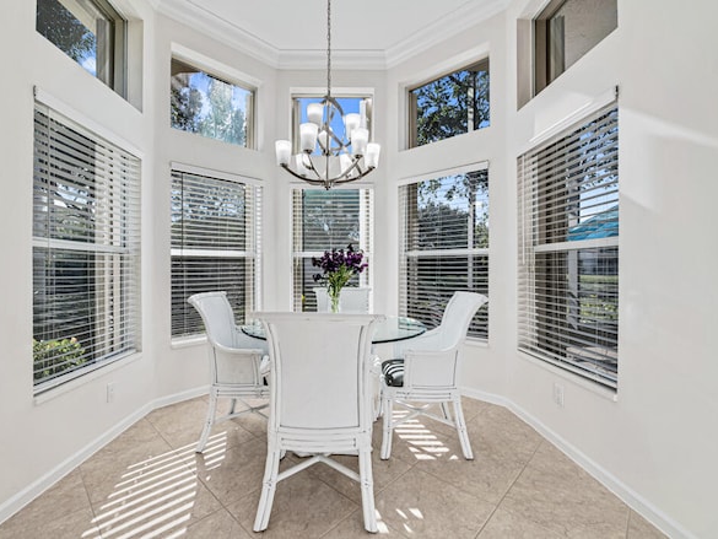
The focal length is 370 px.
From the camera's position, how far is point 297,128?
13.3 ft

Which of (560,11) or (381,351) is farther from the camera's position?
(381,351)

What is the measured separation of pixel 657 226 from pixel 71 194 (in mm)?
3285

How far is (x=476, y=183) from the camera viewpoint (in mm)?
3440

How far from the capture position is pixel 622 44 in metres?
2.00

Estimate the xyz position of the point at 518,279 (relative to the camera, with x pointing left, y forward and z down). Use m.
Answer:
(-1.31, 3.06, 0.08)

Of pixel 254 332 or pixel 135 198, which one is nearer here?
pixel 254 332

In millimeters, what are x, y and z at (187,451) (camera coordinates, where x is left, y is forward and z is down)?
(1116, 2341, 1177)

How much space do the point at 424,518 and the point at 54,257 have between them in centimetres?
249

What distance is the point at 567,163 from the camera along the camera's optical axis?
2521 mm

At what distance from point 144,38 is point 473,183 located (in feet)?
10.0

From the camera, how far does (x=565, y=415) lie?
8.02 feet

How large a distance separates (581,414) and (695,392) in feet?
2.64

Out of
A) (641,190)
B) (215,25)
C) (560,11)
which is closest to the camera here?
(641,190)

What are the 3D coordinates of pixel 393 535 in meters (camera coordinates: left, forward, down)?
(-0.15, 1.64, 1.19)

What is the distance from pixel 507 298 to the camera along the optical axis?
3.17 meters

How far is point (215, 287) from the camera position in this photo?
11.6 ft

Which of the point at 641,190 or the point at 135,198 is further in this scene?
the point at 135,198

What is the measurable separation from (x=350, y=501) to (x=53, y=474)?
5.43 ft

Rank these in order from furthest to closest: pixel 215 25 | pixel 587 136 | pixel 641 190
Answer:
pixel 215 25, pixel 587 136, pixel 641 190

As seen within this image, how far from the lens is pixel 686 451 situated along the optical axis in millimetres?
1623

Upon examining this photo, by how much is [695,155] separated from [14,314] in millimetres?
3265

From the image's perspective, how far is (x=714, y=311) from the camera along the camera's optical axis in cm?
152
